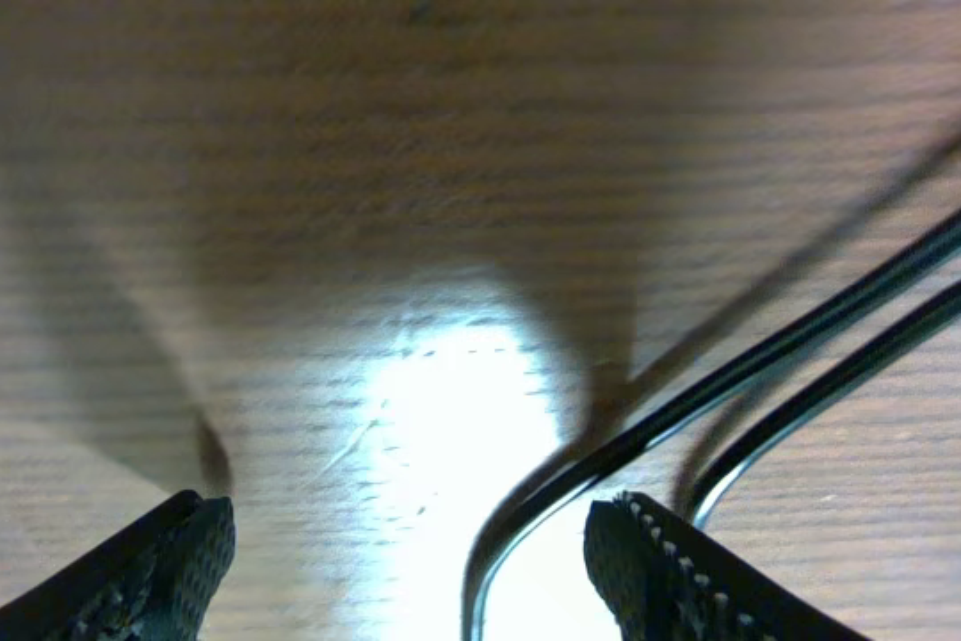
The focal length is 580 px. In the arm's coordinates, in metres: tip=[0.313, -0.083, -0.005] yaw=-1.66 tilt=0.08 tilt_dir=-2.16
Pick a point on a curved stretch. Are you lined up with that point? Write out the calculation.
Curved stretch: at (874, 291)
Where the gripper would land: (405, 497)
Error right in the picture ≈ 0.070 m
Error up in the picture ≈ 0.039 m
Picture right, in the arm's axes = (cos(yaw), sin(yaw)) = (cos(-1.66), sin(-1.66)) = (-0.089, -0.996)
Picture up, in the arm's axes = (-sin(yaw), cos(yaw)) = (0.996, -0.089)
Move = error right * picture right + error up * picture up = 0.070 * (-0.089, -0.996) + 0.039 * (0.996, -0.089) = (0.033, -0.073) m
New position = tip + move = (0.313, -0.083) + (0.033, -0.073) = (0.346, -0.156) m
Length of the move = sqrt(0.033^2 + (-0.073)^2) = 0.080 m
Lined up (within 0.02 m)? 0.080 >= 0.02, so no
